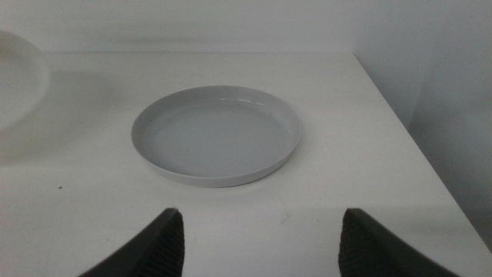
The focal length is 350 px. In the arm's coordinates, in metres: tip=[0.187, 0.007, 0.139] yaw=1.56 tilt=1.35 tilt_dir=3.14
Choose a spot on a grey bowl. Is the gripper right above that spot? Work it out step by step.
Grey bowl: pixel (217, 135)
Spot straight below the gripper: below the picture
Gap right in the picture: about -0.042 m
Gap up in the picture: about 0.263 m
Picture right, in the arm's axes = (cos(yaw), sin(yaw)) = (cos(1.56), sin(1.56)) = (0.011, 1.000)
Picture up, in the arm's axes = (-sin(yaw), cos(yaw)) = (-1.000, 0.011)
Move = gap right * picture right + gap up * picture up = -0.042 * (0.011, 1.000) + 0.263 * (-1.000, 0.011) = (-0.263, -0.039) m
Target = tip + move = (0.187, 0.007) + (-0.263, -0.039) = (-0.076, -0.032) m
Length of the move = sqrt((-0.263)^2 + (-0.039)^2) = 0.266 m
Lined up (within 0.02 m)? 0.266 >= 0.02, so no
